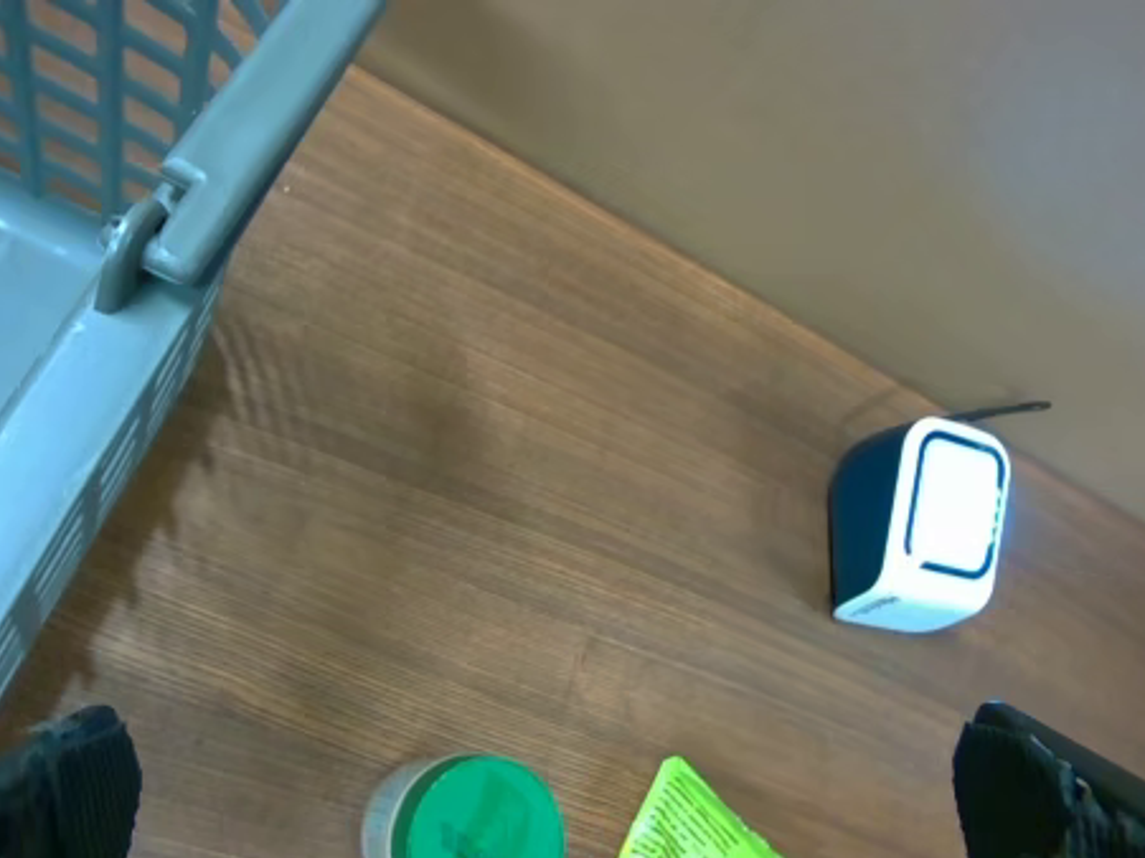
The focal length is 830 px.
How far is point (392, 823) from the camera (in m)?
0.32
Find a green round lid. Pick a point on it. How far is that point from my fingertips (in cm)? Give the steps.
Where the fingertips would meet: at (541, 751), depth ≈ 9.5 cm
Green round lid: at (478, 836), depth ≈ 32.0 cm
Forward = object depth - fingertip depth = 32.0 - 9.5 = 22.5 cm
Right of the fingertips ≈ -2.7 cm
Down from the fingertips ≈ 11.3 cm
Distance = √(forward² + right² + down²) = √(22.5² + (-2.7)² + 11.3²) = 25.3 cm
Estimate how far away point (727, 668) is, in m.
0.48
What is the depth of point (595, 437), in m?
0.50
